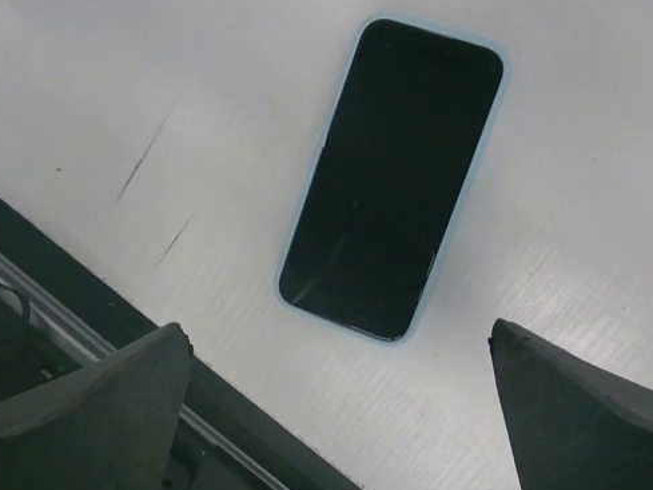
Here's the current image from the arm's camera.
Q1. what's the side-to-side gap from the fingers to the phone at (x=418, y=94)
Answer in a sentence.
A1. Lining my fingers up with the phone takes a sideways move of 3.6 cm right.

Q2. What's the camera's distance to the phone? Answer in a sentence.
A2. From where the picture was taken, the phone is about 24.5 cm away.

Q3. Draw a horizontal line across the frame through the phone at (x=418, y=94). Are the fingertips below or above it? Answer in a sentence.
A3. The fingertips appear below the phone at (x=418, y=94) in the frame.

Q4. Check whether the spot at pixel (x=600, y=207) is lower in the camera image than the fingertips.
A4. No.

